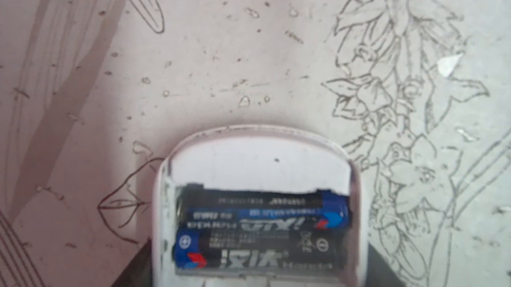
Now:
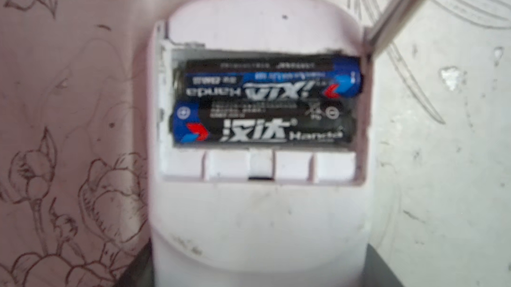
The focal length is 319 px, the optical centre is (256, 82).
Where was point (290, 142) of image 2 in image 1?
moved
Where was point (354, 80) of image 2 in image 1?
moved
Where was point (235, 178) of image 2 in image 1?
moved
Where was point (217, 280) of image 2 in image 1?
out of view
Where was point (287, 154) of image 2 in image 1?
moved
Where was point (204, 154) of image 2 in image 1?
moved
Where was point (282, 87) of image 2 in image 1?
moved
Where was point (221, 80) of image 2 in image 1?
moved
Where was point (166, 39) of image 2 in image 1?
moved
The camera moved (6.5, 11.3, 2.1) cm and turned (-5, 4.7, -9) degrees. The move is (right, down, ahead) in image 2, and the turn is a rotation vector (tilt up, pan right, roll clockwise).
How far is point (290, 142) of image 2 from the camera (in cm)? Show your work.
Same point in image 1: it moved, so can't triangulate
Depth by eye: about 7.7 cm
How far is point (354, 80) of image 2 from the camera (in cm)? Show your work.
Same point in image 1: it moved, so can't triangulate
Depth by eye: about 7.5 cm
